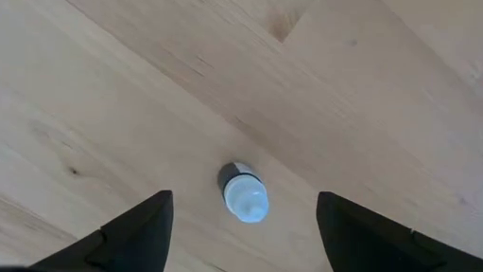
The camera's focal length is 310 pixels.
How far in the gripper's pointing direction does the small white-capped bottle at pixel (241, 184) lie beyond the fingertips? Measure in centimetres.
2.1 centimetres
